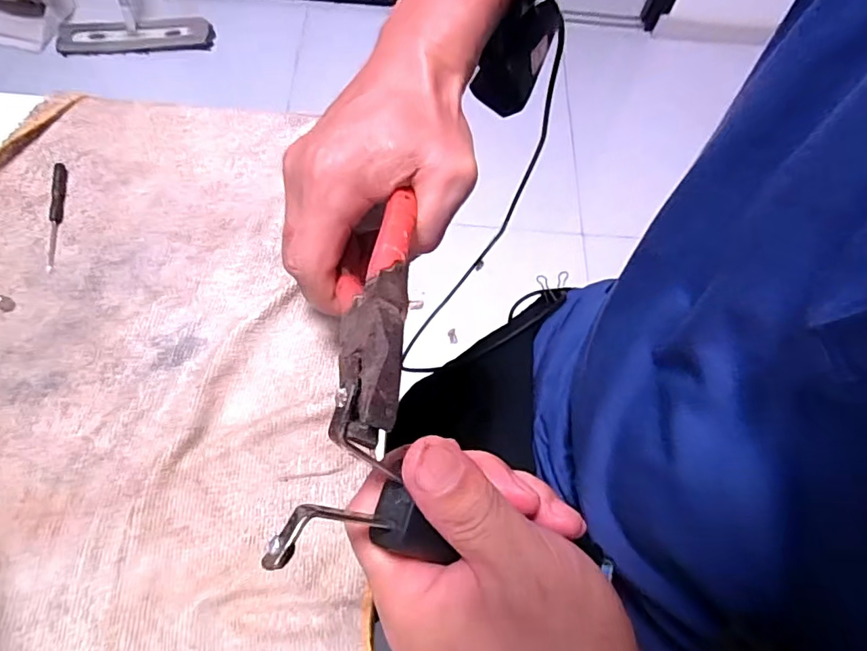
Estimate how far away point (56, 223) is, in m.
0.334
